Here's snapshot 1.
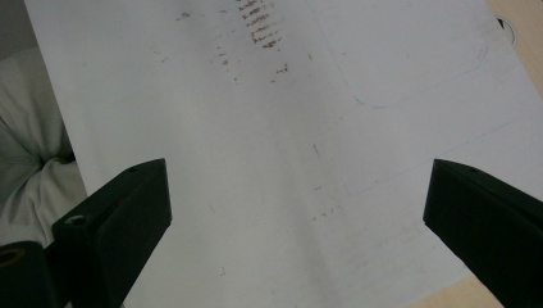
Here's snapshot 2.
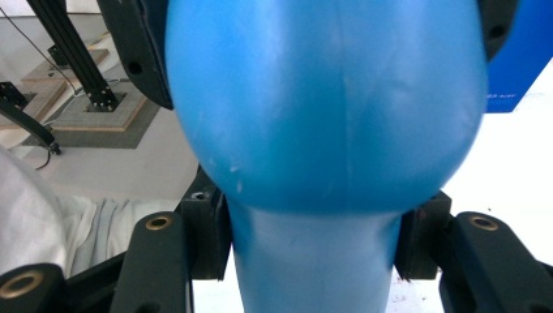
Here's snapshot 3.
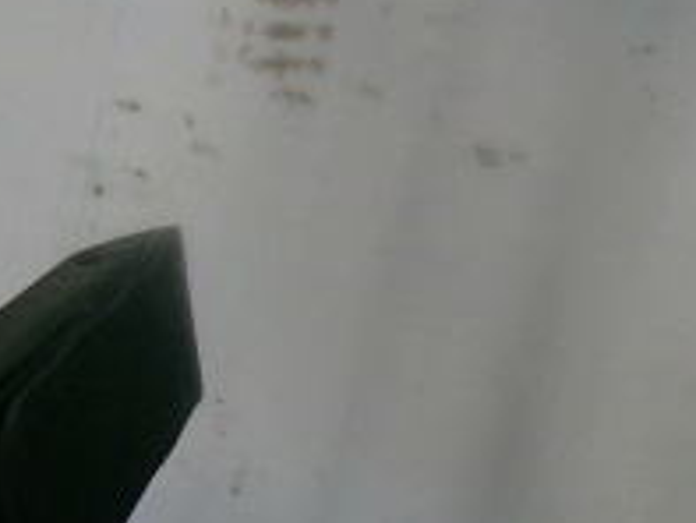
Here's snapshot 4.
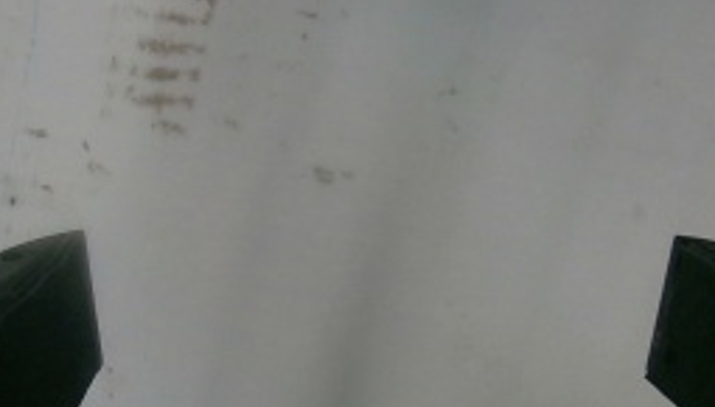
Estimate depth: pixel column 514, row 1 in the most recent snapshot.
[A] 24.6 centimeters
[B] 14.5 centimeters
A
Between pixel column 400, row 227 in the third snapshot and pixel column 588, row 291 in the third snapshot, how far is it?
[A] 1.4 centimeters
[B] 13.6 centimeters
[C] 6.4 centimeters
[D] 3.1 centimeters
C
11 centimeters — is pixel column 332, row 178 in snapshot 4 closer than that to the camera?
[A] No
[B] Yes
A
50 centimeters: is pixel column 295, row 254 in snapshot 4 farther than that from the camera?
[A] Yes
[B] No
B
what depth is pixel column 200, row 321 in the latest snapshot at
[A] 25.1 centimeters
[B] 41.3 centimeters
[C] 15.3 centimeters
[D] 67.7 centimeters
A
